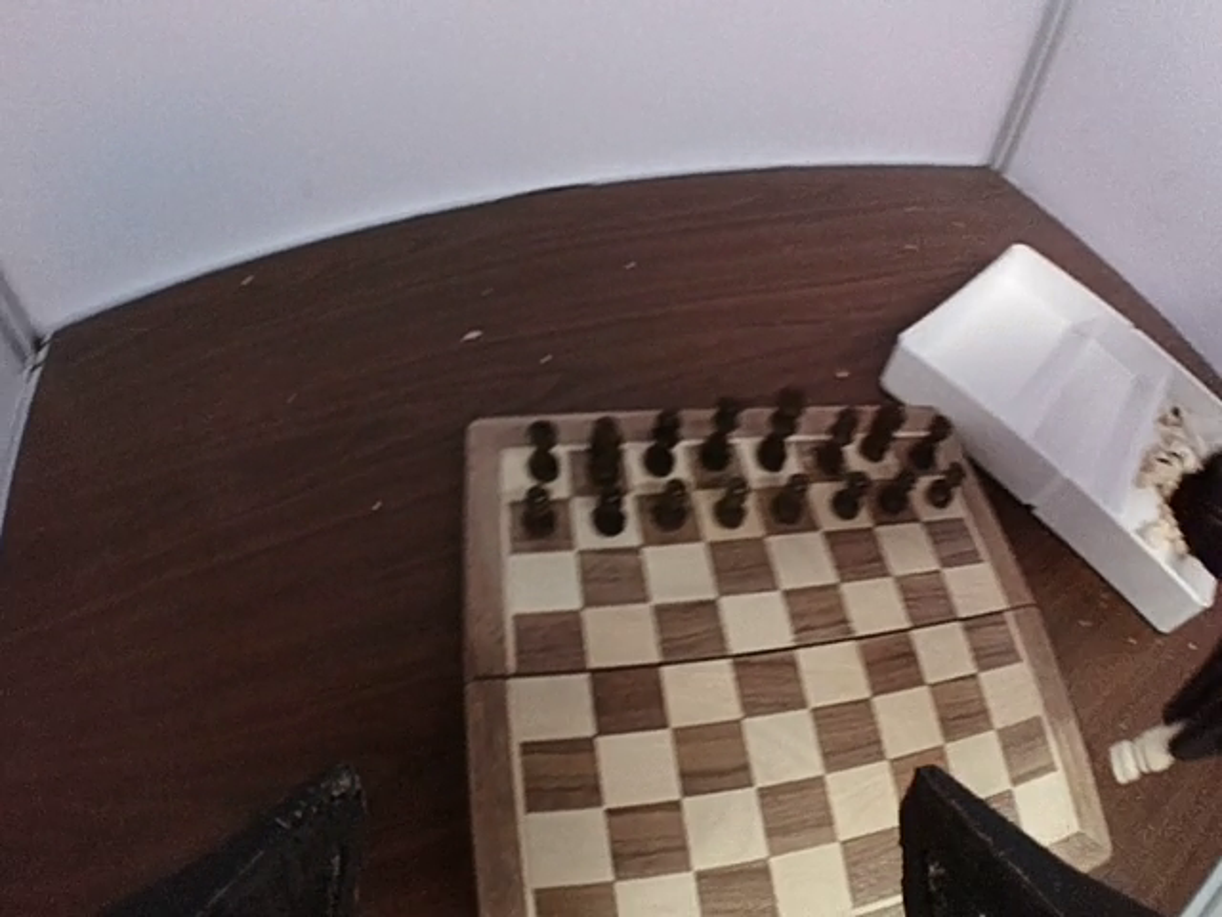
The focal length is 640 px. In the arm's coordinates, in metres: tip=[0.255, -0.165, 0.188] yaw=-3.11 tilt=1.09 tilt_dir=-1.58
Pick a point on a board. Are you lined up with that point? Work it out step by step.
Board: at (707, 705)
Where the gripper would land, going straight down: (598, 866)
Offset right in the picture: about 0.043 m
Offset up in the picture: about 0.067 m
Picture right, in the arm's axes = (cos(yaw), sin(yaw)) = (cos(-3.11), sin(-3.11)) = (-1.000, -0.032)
Picture up, in the arm's axes = (-sin(yaw), cos(yaw)) = (0.032, -1.000)
Move = offset right * picture right + offset up * picture up = 0.043 * (-1.000, -0.032) + 0.067 * (0.032, -1.000) = (-0.041, -0.068) m
Target = tip + move = (0.255, -0.165) + (-0.041, -0.068) = (0.214, -0.233) m
Length of the move = sqrt((-0.041)^2 + (-0.068)^2) = 0.079 m
Lined up (within 0.02 m)? 0.079 >= 0.02, so no
